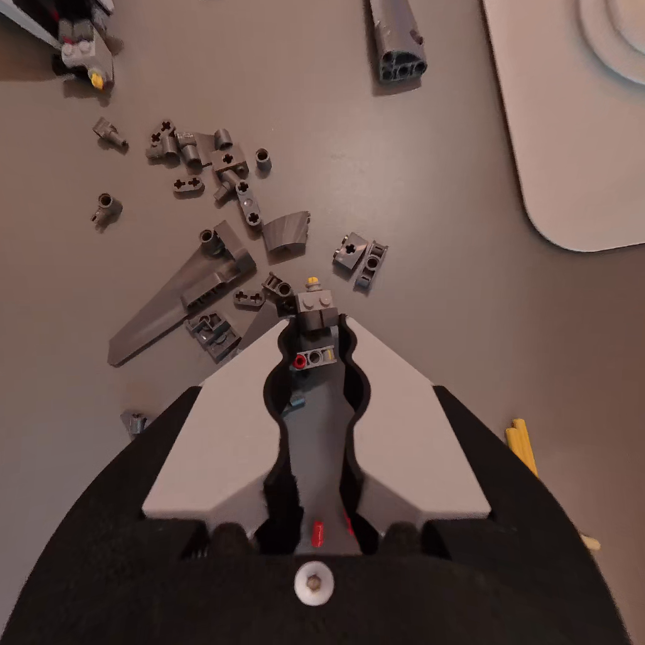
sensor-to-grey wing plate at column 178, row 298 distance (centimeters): 16.5
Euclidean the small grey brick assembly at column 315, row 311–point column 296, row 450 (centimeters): 6.9
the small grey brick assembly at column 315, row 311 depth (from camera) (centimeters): 14.2
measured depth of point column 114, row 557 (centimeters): 5.2
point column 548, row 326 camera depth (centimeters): 16.7
